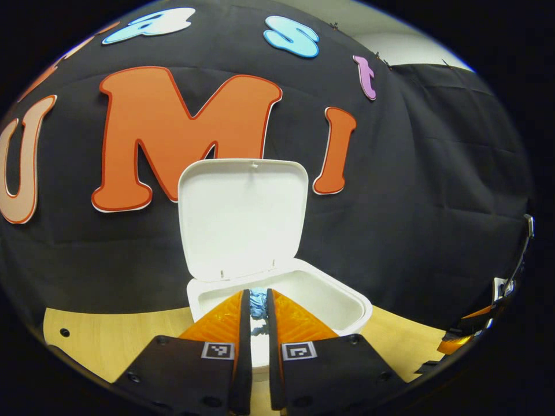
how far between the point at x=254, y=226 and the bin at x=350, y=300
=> 18.4 centimetres
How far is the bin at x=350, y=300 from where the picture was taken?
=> 21.1 centimetres
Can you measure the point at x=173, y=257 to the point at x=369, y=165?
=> 68.3 centimetres
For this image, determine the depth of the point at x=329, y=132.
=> 45.8 centimetres
